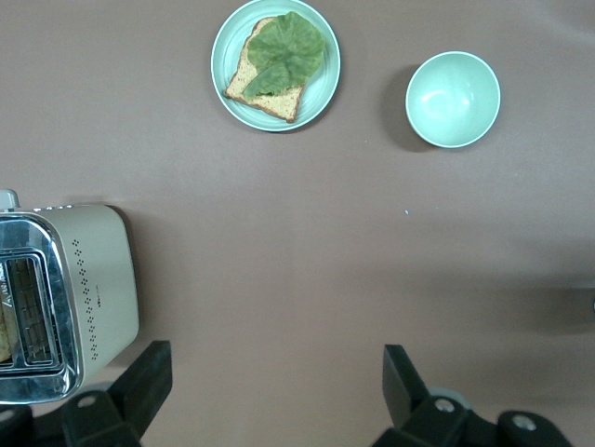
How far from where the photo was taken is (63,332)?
1.520 feet

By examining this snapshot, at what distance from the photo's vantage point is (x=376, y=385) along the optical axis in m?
0.631

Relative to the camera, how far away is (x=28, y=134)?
60.2 cm

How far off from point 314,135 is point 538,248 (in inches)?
16.21

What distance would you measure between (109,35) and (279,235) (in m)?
0.423

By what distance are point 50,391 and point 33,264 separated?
0.578 ft

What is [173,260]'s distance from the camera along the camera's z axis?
619 mm

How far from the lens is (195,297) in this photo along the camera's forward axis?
24.64 inches

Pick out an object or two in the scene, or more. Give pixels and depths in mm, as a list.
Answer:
- pale green bowl (453, 99): 558 mm

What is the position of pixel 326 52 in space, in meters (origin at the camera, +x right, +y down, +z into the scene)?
(0.041, -0.271, 0.556)

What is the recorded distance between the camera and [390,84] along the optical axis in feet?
1.857

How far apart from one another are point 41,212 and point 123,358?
0.313 metres

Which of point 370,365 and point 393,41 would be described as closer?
point 393,41

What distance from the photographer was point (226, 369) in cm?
64.1

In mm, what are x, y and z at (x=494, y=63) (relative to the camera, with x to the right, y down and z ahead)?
(301, -254, 555)

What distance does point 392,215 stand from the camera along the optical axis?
59.2 centimetres

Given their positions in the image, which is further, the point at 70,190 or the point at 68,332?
the point at 70,190

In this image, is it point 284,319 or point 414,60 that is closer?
point 414,60
